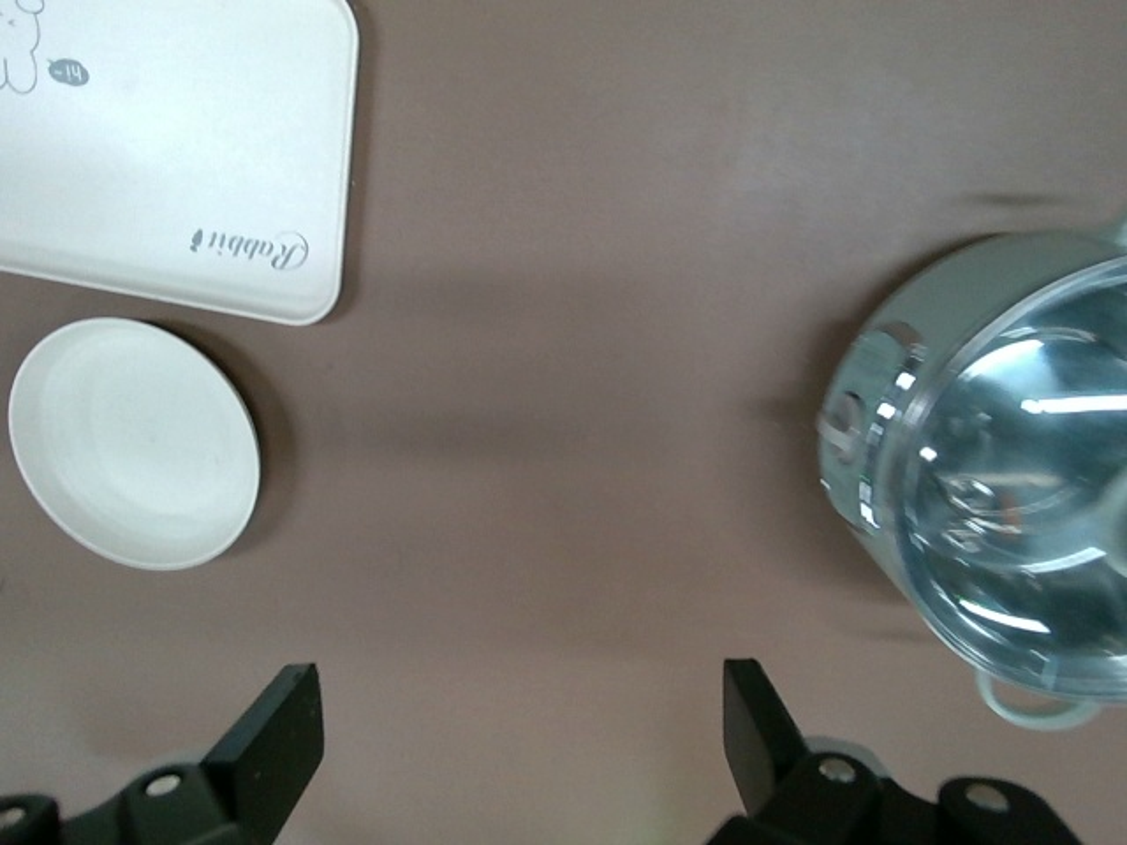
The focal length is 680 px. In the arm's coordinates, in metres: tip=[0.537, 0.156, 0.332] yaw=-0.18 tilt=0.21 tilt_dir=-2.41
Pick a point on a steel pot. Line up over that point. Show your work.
Steel pot: at (1004, 513)
Where the gripper would land: (606, 381)
Gap right in the image ≈ 0.252 m
Gap up in the image ≈ -0.069 m
Image right, in the arm's axes = (cos(yaw), sin(yaw)) = (cos(-0.18), sin(-0.18)) = (0.984, -0.179)
Image up, in the arm's axes = (-sin(yaw), cos(yaw)) = (0.179, 0.984)
Move = gap right × image right + gap up × image up = 0.252 × (0.984, -0.179) + (-0.069) × (0.179, 0.984) = (0.236, -0.113) m
Target = tip + move = (0.537, 0.156) + (0.236, -0.113) = (0.773, 0.043) m
Distance to move = √(0.236² + (-0.113)²) = 0.262 m
Lined up before moving (within 0.02 m)? 0.262 ≥ 0.02, so no
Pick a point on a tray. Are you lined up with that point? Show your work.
Tray: at (212, 157)
Where the gripper would land: (606, 381)
Gap right in the image ≈ -0.268 m
Gap up in the image ≈ 0.155 m
Image right, in the arm's axes = (cos(yaw), sin(yaw)) = (cos(-0.18), sin(-0.18)) = (0.984, -0.179)
Image up, in the arm's axes = (-sin(yaw), cos(yaw)) = (0.179, 0.984)
Move = gap right × image right + gap up × image up = -0.268 × (0.984, -0.179) + 0.155 × (0.179, 0.984) = (-0.236, 0.200) m
Target = tip + move = (0.537, 0.156) + (-0.236, 0.200) = (0.301, 0.356) m
Distance to move = √((-0.236)² + 0.200²) = 0.309 m
Lined up (within 0.02 m)? 0.309 ≥ 0.02, so no
